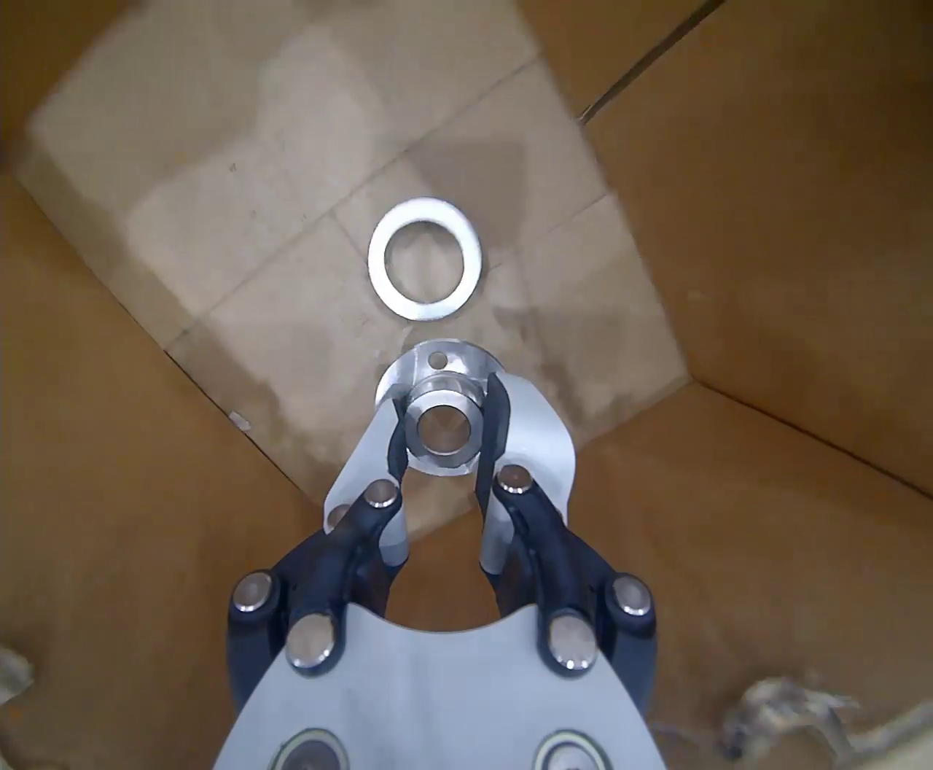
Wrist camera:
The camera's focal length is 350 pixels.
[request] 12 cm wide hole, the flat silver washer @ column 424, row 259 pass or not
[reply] yes
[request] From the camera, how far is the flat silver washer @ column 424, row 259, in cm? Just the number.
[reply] 17.0
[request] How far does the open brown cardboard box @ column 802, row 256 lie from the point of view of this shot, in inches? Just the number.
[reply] 3.6
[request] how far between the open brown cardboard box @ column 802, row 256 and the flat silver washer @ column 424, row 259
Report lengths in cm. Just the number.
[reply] 13.9
